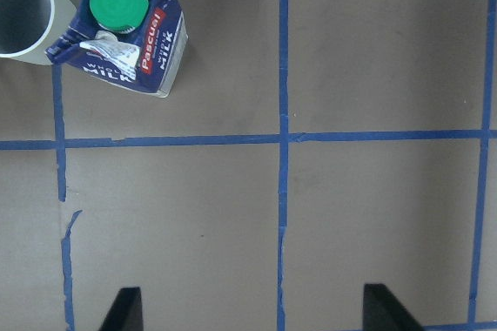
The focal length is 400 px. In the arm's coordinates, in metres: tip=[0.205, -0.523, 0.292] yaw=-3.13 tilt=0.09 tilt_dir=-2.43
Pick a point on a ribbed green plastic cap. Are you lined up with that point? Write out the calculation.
Ribbed green plastic cap: at (118, 5)
Spot straight below the gripper: (214, 188)
Error right in the image ≈ -0.063 m
Error up in the image ≈ 0.142 m
Image right, in the arm's axes = (cos(yaw), sin(yaw)) = (cos(-3.13), sin(-3.13)) = (-1.000, -0.012)
Image up, in the arm's axes = (-sin(yaw), cos(yaw)) = (0.012, -1.000)
Move = error right · image right + error up · image up = -0.063 · (-1.000, -0.012) + 0.142 · (0.012, -1.000) = (0.065, -0.141) m
Target = tip + move = (0.205, -0.523) + (0.065, -0.141) = (0.270, -0.664) m
Length of the move = √(0.065² + (-0.141)²) = 0.155 m
Lined up (within 0.02 m)? 0.155 ≥ 0.02, so no
